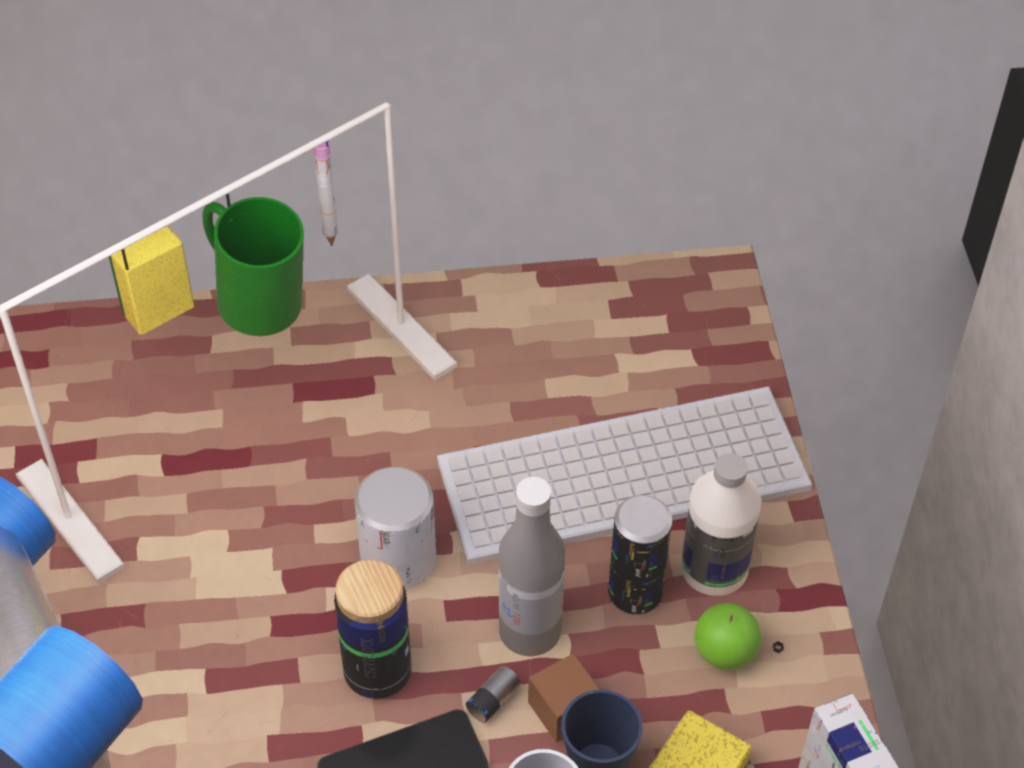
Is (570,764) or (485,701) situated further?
(485,701)

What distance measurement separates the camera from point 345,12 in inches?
145.80

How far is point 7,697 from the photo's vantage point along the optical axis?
125.4cm

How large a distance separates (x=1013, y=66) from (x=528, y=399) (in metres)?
1.99

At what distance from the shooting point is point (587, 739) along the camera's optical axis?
172.0cm

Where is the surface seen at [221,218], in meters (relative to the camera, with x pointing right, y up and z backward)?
(-0.265, 0.151, -1.718)

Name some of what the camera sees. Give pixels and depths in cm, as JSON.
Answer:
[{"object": "battery", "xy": [493, 694], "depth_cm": 173.6}, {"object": "sponge", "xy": [152, 280], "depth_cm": 172.0}]

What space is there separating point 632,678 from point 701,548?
0.14m

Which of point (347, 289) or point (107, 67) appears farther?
point (107, 67)

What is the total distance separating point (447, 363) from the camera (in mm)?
1994

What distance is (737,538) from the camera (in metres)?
1.76

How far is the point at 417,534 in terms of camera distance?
5.797 ft

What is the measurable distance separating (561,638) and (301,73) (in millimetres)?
2028

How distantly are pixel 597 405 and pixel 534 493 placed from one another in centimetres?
36.5

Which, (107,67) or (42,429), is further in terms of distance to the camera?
(107,67)

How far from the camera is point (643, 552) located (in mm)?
1727

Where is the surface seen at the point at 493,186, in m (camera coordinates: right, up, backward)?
(-0.034, 0.358, -3.412)

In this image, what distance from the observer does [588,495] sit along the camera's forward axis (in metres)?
1.88
